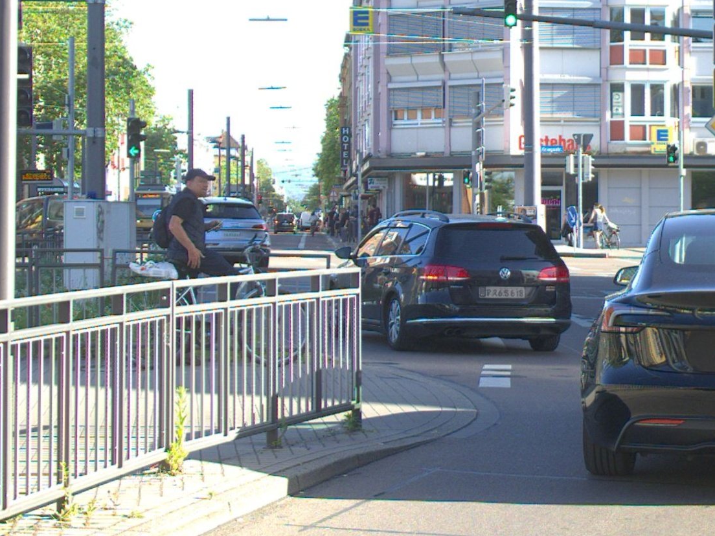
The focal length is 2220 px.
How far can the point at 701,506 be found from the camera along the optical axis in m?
11.0

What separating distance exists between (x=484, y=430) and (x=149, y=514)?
15.5 ft

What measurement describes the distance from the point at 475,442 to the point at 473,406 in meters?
2.45

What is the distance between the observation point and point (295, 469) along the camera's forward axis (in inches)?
457

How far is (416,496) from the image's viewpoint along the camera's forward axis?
37.3 ft

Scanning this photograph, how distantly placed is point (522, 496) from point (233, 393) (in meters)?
1.60

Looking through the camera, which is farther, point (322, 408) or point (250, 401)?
point (322, 408)

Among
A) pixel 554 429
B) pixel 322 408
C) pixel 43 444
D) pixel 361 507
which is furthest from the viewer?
pixel 554 429

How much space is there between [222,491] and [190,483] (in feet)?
1.24

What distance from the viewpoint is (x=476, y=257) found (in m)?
21.9

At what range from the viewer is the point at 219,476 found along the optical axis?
37.0 feet

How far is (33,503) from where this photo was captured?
9.12m

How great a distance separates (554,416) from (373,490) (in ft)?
13.8

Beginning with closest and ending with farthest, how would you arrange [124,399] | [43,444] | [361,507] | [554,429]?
1. [43,444]
2. [124,399]
3. [361,507]
4. [554,429]

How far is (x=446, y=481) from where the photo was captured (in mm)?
11921

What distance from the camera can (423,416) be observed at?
49.3 feet

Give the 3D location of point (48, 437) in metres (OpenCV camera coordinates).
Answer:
(-1.28, 0.70, 9.26)

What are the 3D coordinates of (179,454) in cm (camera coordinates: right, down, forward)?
(-87, 90, 1093)

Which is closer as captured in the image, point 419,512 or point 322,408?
point 419,512

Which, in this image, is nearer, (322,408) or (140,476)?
(140,476)

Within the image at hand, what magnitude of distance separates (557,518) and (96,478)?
222 centimetres

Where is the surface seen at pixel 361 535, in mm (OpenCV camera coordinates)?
(19, 1200, 10047)

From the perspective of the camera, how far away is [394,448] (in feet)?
42.8
